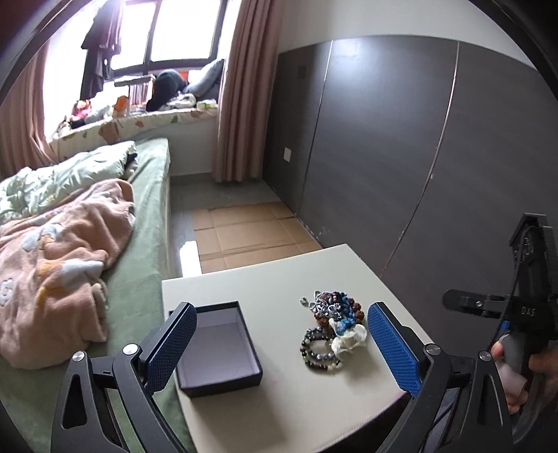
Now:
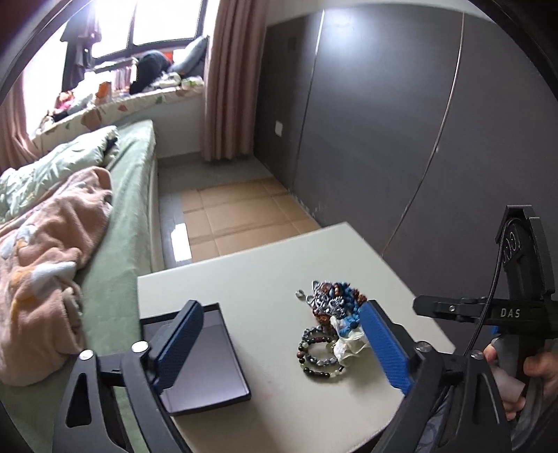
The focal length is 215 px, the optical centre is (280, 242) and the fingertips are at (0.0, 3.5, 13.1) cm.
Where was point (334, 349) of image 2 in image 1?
[331, 345]
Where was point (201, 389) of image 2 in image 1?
[219, 368]
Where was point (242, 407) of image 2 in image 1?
[252, 391]
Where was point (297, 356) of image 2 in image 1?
[300, 350]
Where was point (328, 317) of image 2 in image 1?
[327, 319]
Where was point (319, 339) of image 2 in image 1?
[319, 337]
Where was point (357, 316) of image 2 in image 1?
[352, 319]
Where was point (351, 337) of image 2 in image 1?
[346, 335]
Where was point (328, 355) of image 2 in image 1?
[327, 351]
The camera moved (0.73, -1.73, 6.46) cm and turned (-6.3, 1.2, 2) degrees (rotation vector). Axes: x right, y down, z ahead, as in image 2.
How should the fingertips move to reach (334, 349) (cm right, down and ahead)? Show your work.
Same point in image 1: (331, 345)
Lens distortion: large, but it has little effect on this depth
Without the rotation = (331, 345) rotated by (6.3, -1.2, -2) degrees = (327, 315)
Disparity in y = 315 - 349 = -34 px
Pixels from centre = 315 - 242 = 73 px
Depth = (focal length * move down - pixels from centre * move ahead) / disparity = (215 * (-1.73) - 73 * 6.46) / (-34) = (-371.95 - 471.58) / (-34) = -843.53 / (-34) = 24.8 cm
Right of the camera: about 6.9 cm
Down from the camera: about 13.8 cm
From the fingertips = (right, down, depth) - fingertips = (6.9, 13.8, 24.8) - (0.0, 3.5, 13.1) = (6.9, 10.3, 11.7) cm
If I closed now, would that point be between the fingertips? no
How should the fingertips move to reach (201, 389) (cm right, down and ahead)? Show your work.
Same point in image 1: (219, 368)
Lens distortion: too large to triangulate
Estimated depth: about 16.6 cm
Right of the camera: about -7.8 cm
Down from the camera: about 14.5 cm
From the fingertips = (right, down, depth) - fingertips = (-7.8, 14.5, 16.6) - (0.0, 3.5, 13.1) = (-7.8, 11.0, 3.5) cm
If I closed now, would that point be between the fingertips? no
